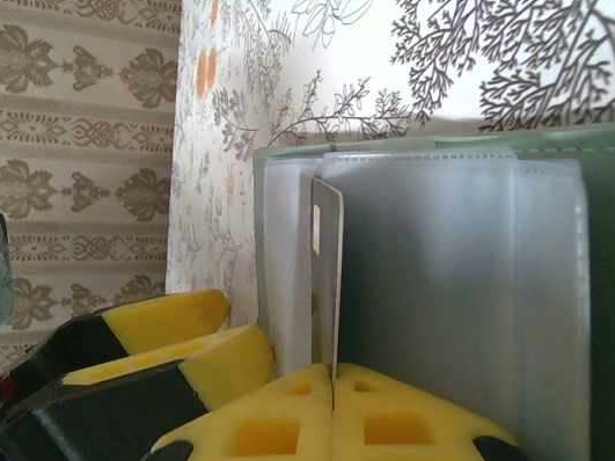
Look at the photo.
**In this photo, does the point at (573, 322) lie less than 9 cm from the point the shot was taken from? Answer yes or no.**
yes

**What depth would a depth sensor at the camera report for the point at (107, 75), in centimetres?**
about 51.6 cm

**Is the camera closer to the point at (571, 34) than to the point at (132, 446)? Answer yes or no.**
yes

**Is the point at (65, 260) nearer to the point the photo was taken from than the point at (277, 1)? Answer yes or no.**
no

